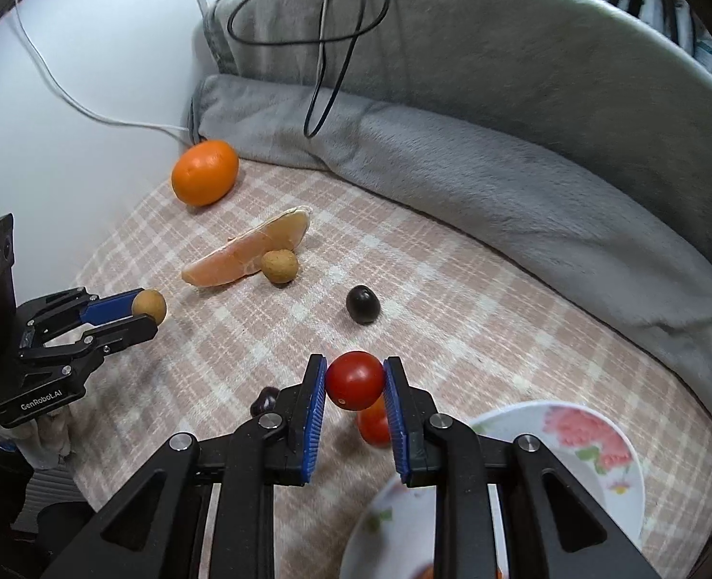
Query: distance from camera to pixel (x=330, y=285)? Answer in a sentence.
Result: In this image, the depth of pixel (x=330, y=285) is roughly 20.9 cm.
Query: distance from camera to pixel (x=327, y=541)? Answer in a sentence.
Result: In this image, the depth of pixel (x=327, y=541) is roughly 12.0 cm.
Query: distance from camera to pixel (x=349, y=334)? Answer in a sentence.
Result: In this image, the depth of pixel (x=349, y=334) is roughly 18.9 cm.
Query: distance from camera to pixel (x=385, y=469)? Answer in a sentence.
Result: In this image, the depth of pixel (x=385, y=469) is roughly 14.4 cm.
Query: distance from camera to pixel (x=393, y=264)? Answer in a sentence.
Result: In this image, the depth of pixel (x=393, y=264) is roughly 21.2 cm.
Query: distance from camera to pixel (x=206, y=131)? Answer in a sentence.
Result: In this image, the depth of pixel (x=206, y=131) is roughly 31.2 cm.
